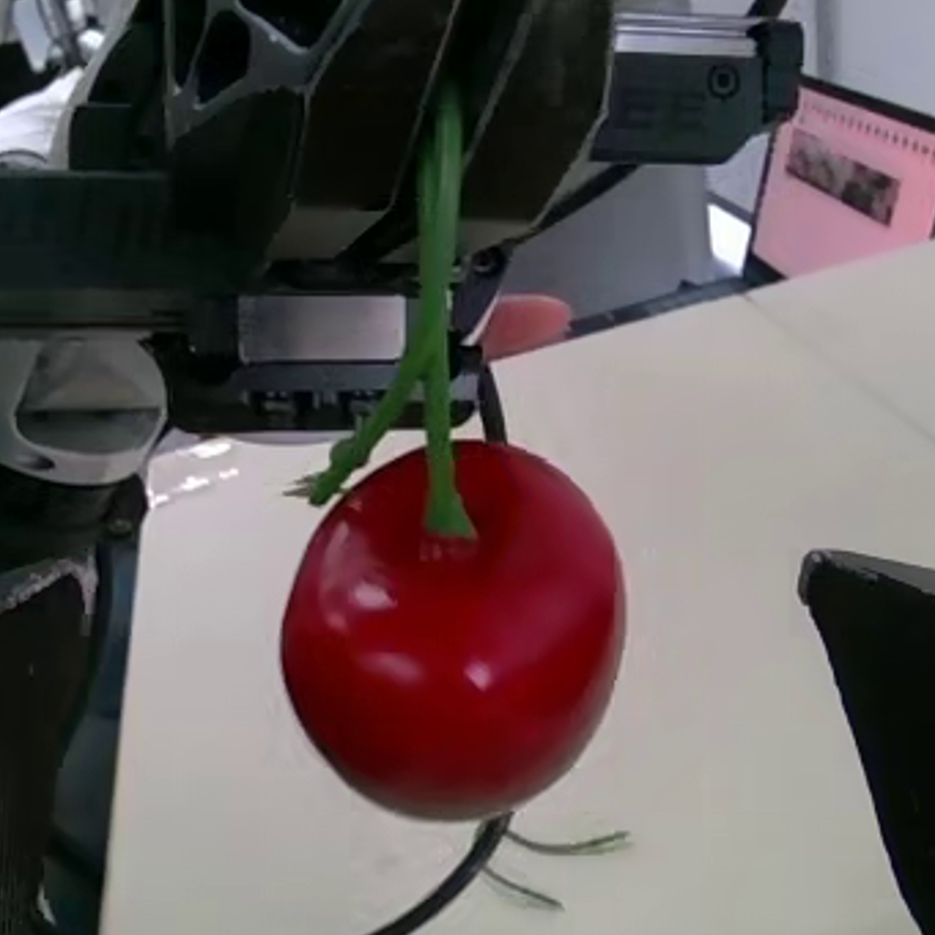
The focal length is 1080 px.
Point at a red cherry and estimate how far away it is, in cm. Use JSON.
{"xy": [451, 667], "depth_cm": 8.6}
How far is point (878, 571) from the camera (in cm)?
9.0
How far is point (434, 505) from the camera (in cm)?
9.1
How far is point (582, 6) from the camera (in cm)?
6.4
